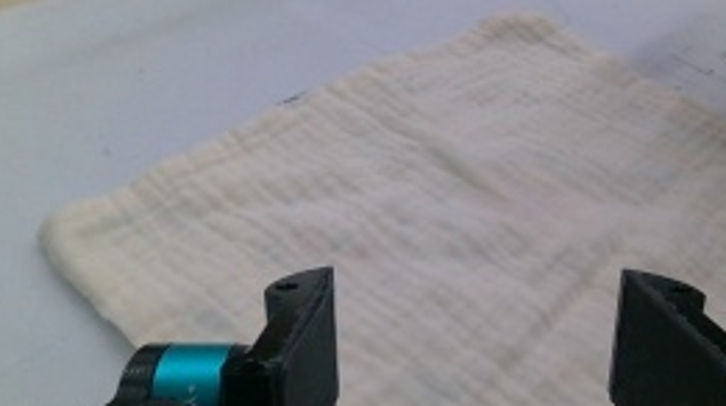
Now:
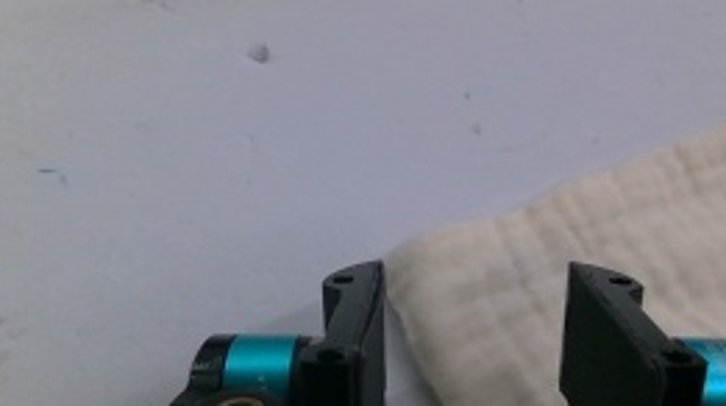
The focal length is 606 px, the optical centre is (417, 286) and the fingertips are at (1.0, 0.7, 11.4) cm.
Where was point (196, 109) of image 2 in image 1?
out of view
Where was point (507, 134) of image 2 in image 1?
[128, 151]
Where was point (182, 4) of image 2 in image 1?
out of view
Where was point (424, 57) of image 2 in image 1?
[72, 120]
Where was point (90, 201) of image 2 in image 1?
out of view
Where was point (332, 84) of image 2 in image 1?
[7, 150]
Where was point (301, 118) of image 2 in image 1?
out of view
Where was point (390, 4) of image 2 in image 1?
[47, 94]
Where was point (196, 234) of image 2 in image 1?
out of view
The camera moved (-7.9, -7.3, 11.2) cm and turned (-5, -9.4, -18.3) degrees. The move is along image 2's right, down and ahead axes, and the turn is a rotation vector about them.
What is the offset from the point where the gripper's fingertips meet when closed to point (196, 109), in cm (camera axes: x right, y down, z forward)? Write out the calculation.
In image 1: out of view, so can't triangulate
Depth ≈ 14.2 cm
Right of the camera = (x - centre x) * depth / focal length = (196 - 417) * 14.2 / 606 = -5.2 cm
Down from the camera = (y - centre y) * depth / focal length = (109 - 286) * 14.2 / 606 = -4.1 cm
Offset = (right, down, depth) - fingertips = (-5.2, -4.1, 14.2) - (1.0, 0.7, 11.4) = (-6.2, -4.8, 2.8) cm
Between the fingers? no
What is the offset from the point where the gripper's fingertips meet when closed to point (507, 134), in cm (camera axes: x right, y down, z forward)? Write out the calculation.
In image 1: (128, 151)
Lens distortion: small
Corrected for the turn = (128, 151) rotated by (5, 9.4, 18.3) degrees = (297, 37)
Shift in x = 297 - 507 = -210 px
Pixels from centre = 297 - 417 = -120 px
Depth = (focal length * move right - pixels from centre * move ahead) / shift = (606 * (-7.9) - (-120) * 11.2) / (-210) = (-4787.4 - (-1344)) / (-210) = -3443.4 / (-210) = 16.4 cm
Right of the camera = (x - centre x) * depth / focal length = (507 - 417) * 16.4 / 606 = 2.4 cm
Down from the camera = (y - centre y) * depth / focal length = (134 - 286) * 16.4 / 606 = -4.1 cm
Offset = (right, down, depth) - fingertips = (2.4, -4.1, 16.4) - (1.0, 0.7, 11.4) = (1.4, -4.8, 5.0) cm
Between the fingers? no
